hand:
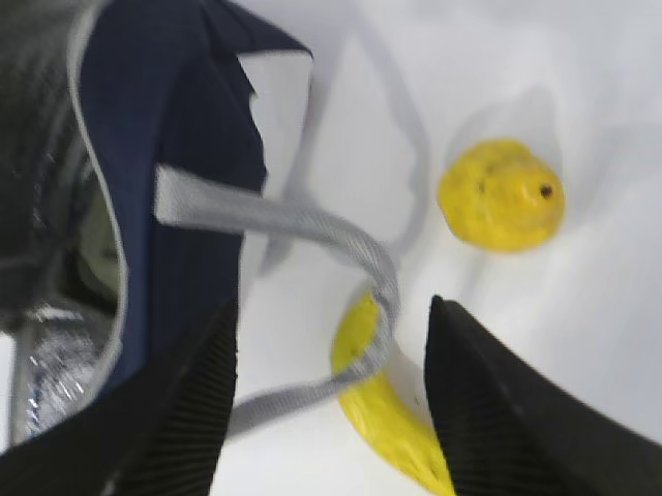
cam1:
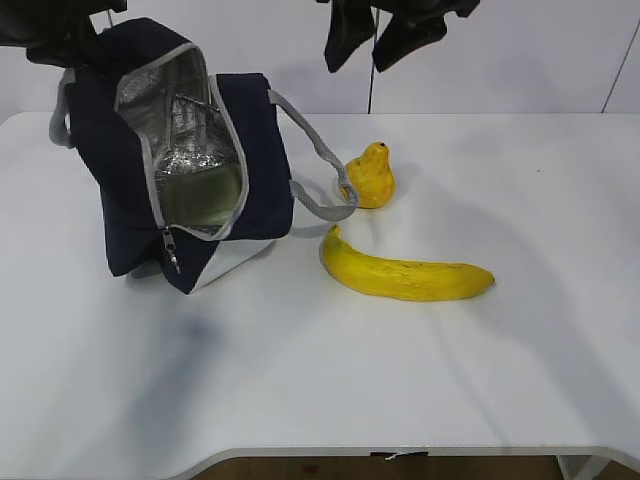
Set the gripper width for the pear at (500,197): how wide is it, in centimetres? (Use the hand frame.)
6.6 cm

